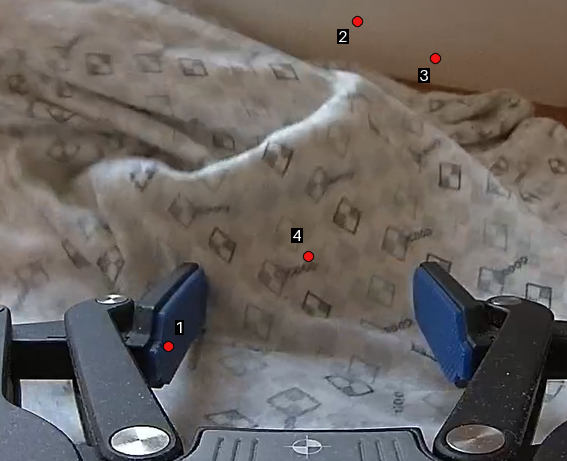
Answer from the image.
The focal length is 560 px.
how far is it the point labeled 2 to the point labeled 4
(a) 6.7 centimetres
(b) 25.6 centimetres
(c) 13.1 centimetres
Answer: (b)
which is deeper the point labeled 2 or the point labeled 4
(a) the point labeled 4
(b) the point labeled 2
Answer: (b)
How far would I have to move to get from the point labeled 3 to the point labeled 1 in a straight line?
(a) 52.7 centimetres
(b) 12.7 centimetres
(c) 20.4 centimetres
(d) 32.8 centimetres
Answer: (d)
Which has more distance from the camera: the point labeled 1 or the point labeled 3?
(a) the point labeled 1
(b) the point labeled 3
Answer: (b)
